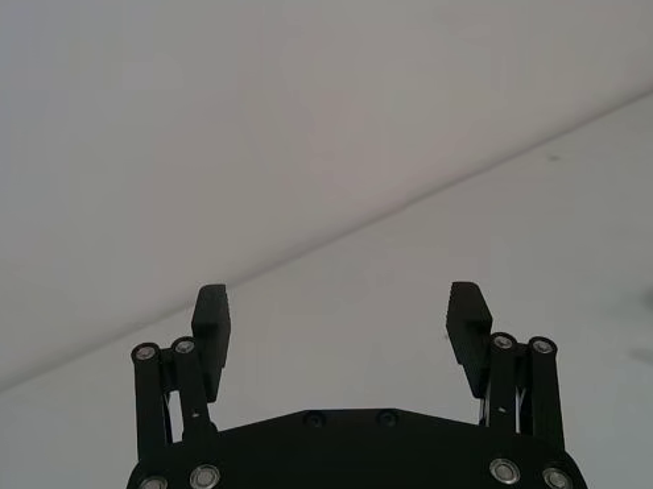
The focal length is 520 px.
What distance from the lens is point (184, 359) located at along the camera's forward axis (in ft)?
0.472

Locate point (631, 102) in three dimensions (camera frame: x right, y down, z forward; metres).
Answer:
(0.377, -0.176, 0.639)

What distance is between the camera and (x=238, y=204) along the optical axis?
0.445 meters

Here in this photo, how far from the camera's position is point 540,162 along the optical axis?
55.1cm

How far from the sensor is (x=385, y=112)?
484 mm

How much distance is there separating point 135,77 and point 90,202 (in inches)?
3.84

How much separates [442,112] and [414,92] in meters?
0.042

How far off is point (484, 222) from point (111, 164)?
321 mm

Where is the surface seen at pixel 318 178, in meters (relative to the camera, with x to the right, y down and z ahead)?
(-0.007, -0.060, 0.476)

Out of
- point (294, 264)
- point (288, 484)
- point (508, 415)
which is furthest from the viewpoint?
point (294, 264)

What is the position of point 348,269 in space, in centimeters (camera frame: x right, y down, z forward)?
(2.0, 2.2, 46.6)

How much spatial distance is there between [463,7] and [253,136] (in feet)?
0.778

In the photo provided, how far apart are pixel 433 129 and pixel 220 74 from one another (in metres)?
0.227

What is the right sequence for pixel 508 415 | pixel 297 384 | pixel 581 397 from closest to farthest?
pixel 508 415, pixel 581 397, pixel 297 384

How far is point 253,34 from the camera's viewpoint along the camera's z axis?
396 millimetres

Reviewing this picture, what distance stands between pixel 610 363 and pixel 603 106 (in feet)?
1.412

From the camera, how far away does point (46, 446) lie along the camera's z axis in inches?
14.04

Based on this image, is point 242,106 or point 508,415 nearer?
point 508,415

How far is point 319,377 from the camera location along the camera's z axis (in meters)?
0.357

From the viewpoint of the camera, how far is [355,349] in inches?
14.67

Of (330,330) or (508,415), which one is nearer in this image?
(508,415)

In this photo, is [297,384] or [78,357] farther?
[78,357]

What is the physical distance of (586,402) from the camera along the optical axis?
0.286m
